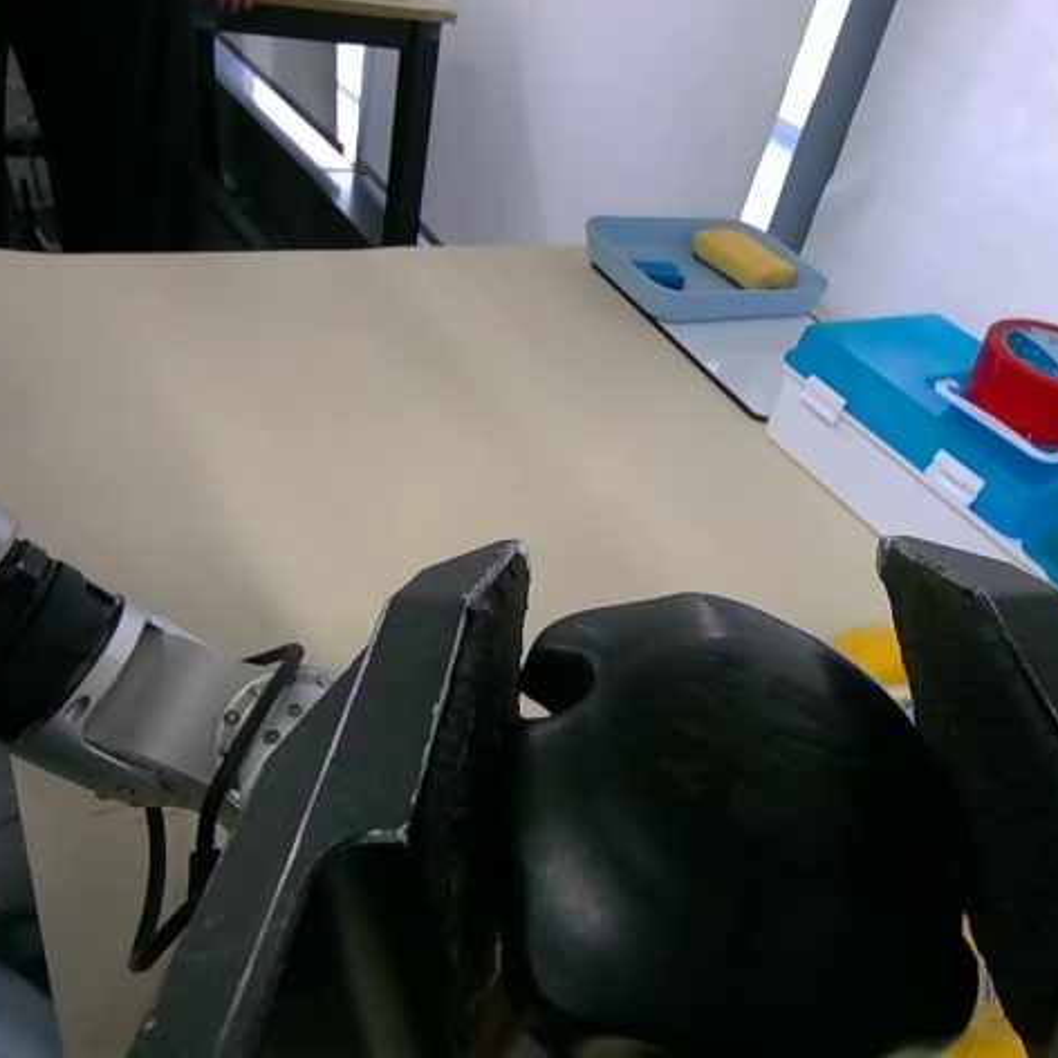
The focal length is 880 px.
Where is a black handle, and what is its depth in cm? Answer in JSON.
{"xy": [722, 812], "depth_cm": 6.9}
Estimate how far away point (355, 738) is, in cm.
6.4
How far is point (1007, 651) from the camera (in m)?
0.07
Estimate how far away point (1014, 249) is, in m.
0.95
